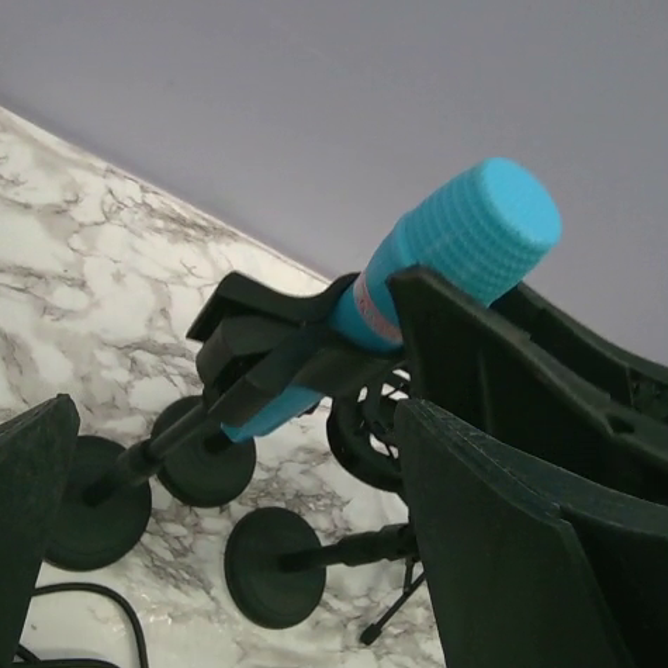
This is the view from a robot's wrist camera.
<question>If the gripper sweeps from the far right of the camera view to the far left, does it pass the microphone at (491,224) before or after passing its current position?</question>
<answer>before</answer>
<question>Does the right half of the photo contain less or more of the microphone at (491,224) than the left half?</question>
<answer>more</answer>
